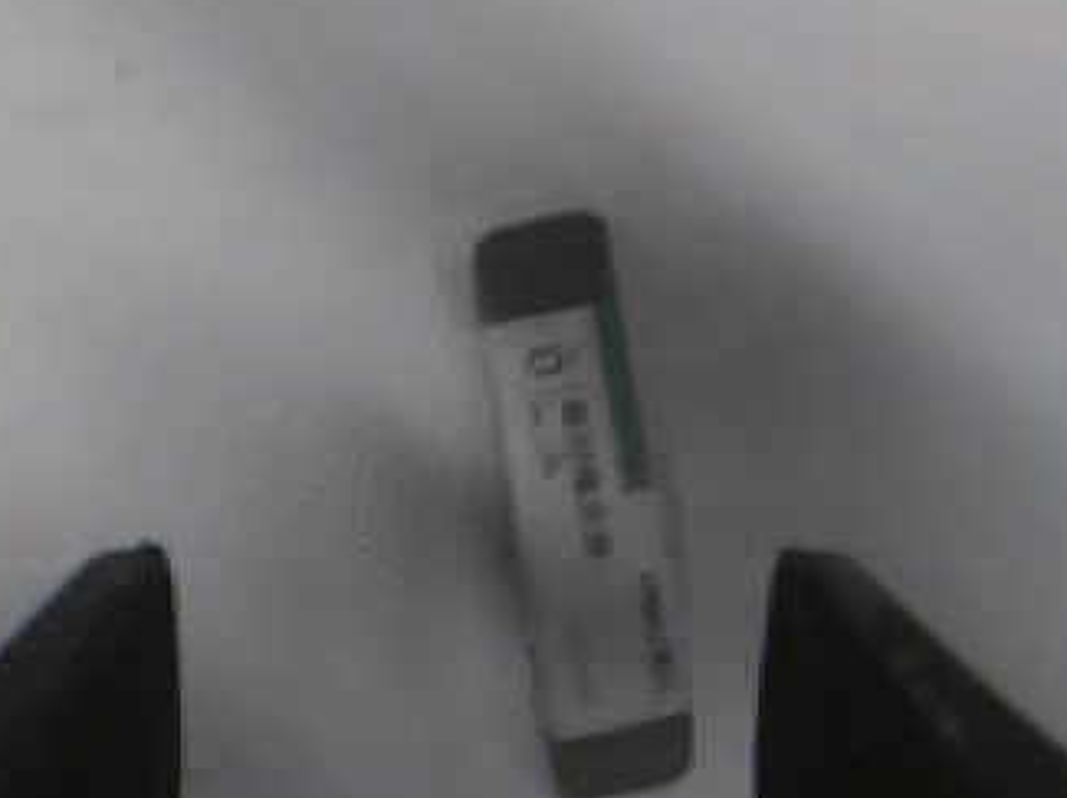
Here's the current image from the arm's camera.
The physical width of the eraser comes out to 17 mm.
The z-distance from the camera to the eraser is 175 mm.
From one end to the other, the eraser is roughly 64 mm.
